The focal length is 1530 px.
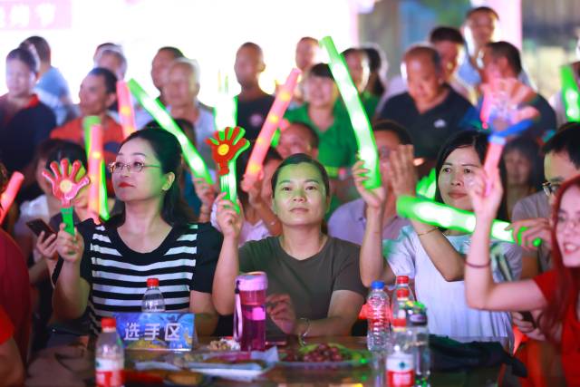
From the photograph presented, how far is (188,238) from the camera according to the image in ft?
18.6

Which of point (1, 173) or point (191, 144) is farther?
point (191, 144)

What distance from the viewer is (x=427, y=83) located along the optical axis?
9015 mm

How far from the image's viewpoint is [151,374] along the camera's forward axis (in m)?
4.14

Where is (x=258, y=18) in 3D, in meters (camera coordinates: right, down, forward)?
(-0.24, -1.34, 11.67)

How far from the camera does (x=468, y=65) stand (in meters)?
10.4

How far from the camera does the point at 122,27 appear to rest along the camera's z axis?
11.3 meters

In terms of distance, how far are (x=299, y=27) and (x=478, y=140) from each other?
630cm

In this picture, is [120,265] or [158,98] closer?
[120,265]

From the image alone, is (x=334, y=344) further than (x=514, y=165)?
No

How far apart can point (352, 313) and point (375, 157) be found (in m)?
0.58

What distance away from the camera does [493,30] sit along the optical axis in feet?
33.0

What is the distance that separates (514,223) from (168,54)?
522cm

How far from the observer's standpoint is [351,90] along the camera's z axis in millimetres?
5771

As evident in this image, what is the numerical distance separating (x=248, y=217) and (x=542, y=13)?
566cm

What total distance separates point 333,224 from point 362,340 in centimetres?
262

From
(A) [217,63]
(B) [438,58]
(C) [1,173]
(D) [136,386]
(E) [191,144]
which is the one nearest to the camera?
(D) [136,386]

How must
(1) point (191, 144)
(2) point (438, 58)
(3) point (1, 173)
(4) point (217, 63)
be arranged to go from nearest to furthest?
(3) point (1, 173) < (1) point (191, 144) < (2) point (438, 58) < (4) point (217, 63)

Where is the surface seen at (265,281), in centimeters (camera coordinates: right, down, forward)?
(-7, 27, 472)

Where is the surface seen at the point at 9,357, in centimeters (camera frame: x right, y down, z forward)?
(-79, 46, 427)

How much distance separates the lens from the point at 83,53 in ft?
36.3

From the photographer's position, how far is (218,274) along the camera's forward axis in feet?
17.4

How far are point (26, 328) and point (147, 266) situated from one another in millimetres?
490
